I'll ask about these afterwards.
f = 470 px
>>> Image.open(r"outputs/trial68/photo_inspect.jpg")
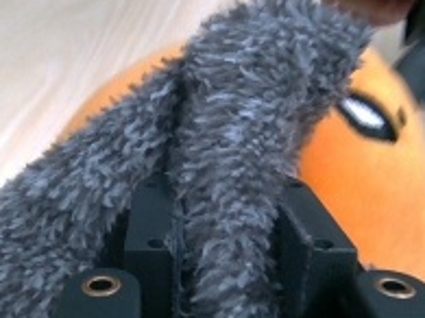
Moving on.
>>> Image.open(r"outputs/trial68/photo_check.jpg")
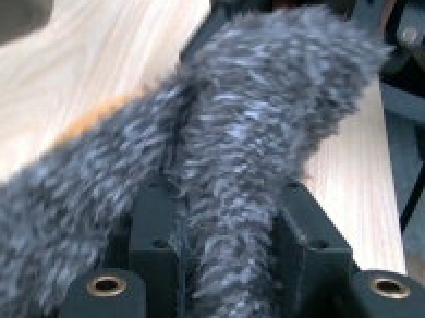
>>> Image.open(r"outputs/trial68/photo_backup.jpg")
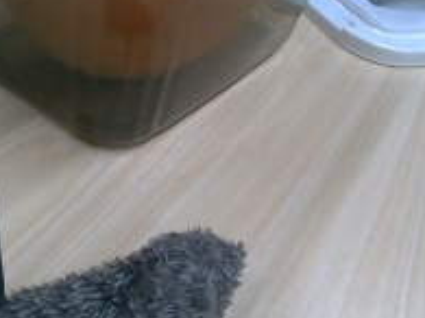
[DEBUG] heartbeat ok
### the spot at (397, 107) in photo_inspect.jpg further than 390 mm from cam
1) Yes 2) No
2

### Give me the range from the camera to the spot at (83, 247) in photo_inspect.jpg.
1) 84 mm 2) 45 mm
1

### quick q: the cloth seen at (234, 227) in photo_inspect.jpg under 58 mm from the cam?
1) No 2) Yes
1

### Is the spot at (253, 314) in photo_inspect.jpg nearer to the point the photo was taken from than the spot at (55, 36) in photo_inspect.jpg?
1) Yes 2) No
1

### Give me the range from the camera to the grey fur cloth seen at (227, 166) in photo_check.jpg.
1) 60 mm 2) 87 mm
2

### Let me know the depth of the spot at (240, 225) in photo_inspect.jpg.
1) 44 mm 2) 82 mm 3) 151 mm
2

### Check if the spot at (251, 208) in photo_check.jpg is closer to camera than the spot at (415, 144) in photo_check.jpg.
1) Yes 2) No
1

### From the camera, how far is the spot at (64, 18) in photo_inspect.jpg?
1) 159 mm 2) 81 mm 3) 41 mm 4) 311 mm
4

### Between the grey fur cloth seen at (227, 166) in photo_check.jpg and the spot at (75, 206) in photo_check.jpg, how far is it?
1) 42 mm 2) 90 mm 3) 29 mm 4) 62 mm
3

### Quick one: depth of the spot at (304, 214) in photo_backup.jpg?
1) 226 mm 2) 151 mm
1

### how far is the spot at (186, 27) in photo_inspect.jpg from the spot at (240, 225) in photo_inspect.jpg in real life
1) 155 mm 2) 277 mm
2

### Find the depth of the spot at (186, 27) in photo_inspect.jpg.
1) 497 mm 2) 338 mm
2

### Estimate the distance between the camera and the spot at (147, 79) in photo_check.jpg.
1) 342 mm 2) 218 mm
1

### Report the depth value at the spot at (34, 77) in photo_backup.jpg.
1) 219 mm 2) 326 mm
1

